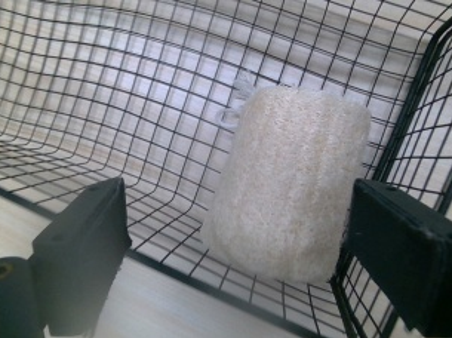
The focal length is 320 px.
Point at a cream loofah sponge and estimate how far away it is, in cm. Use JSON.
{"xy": [288, 184], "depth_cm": 13.0}
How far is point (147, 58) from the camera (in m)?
0.211
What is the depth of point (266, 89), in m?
0.136
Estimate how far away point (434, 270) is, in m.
0.064
